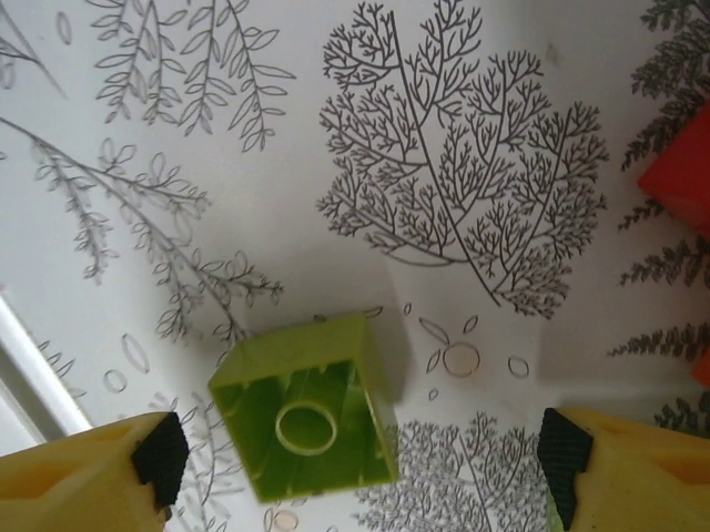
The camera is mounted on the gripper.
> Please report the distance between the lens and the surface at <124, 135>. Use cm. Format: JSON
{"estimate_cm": 9.5}
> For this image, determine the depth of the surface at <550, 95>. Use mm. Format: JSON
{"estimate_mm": 85}
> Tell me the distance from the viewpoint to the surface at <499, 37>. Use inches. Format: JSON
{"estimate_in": 3.3}
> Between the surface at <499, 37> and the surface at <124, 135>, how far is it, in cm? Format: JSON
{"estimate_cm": 8.1}
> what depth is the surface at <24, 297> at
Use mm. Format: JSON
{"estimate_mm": 110}
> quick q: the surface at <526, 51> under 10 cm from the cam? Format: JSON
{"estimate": true}
